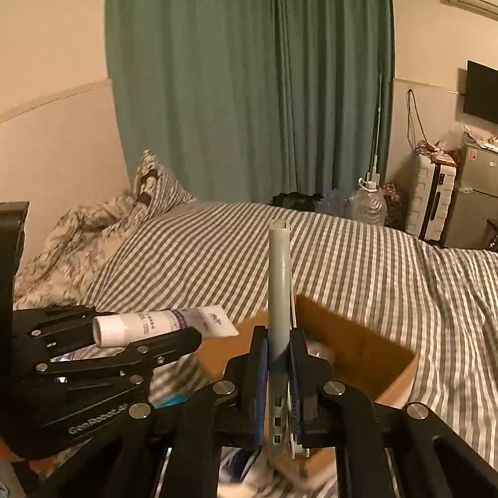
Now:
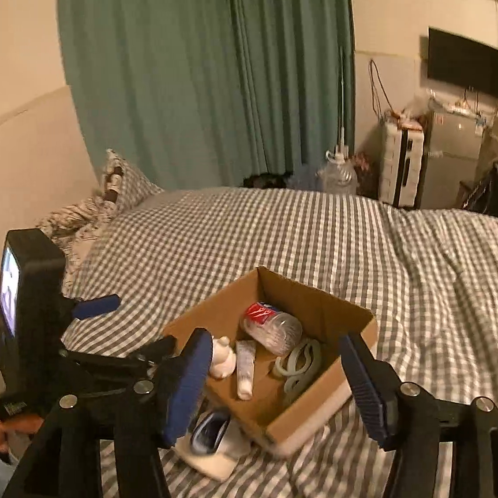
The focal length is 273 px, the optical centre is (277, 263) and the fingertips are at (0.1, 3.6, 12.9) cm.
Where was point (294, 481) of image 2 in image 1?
out of view
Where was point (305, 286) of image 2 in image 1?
[342, 317]
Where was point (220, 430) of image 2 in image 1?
[249, 461]
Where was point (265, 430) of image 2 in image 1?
[303, 464]
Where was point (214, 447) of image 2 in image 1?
[241, 476]
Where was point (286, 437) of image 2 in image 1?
[318, 471]
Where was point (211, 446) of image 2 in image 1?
[237, 475]
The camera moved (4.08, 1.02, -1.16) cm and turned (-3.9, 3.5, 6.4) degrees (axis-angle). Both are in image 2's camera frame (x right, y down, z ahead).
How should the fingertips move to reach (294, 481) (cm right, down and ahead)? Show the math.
In image 1: out of view, so can't triangulate
Estimated depth ≈ 24.7 cm
Right of the camera ≈ 2.0 cm
Down from the camera ≈ 25.9 cm
From the fingertips = (right, down, depth) - fingertips = (2.0, 25.9, 24.7) - (0.1, 3.6, 12.9) = (1.9, 22.3, 11.8) cm
Between the fingers? no
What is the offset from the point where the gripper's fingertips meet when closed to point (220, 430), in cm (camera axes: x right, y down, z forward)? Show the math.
In image 1: (249, 461)
Lens distortion: too large to triangulate
Estimated depth ≈ 24.2 cm
Right of the camera ≈ -5.9 cm
Down from the camera ≈ 17.5 cm
From the fingertips = (right, down, depth) - fingertips = (-5.9, 17.5, 24.2) - (0.1, 3.6, 12.9) = (-6.0, 13.9, 11.3) cm
Between the fingers? no
